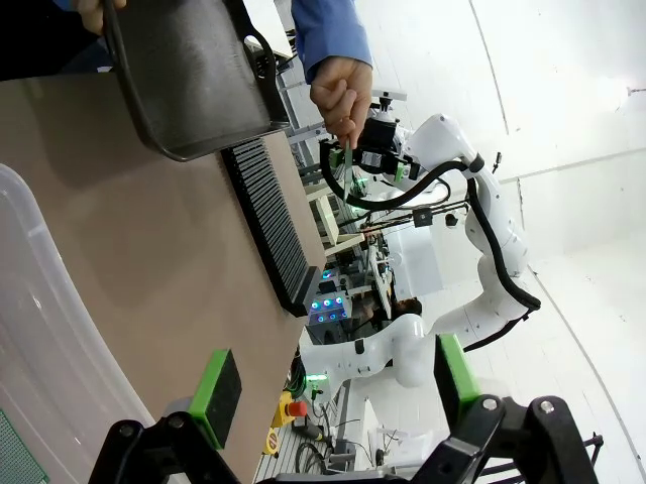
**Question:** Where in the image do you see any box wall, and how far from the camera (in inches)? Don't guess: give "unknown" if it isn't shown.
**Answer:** column 40, row 334, 8 inches

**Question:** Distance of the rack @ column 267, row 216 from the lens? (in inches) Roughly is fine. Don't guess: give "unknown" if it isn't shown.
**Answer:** 29 inches

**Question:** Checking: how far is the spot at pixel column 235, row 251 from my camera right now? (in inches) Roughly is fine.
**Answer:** 24 inches

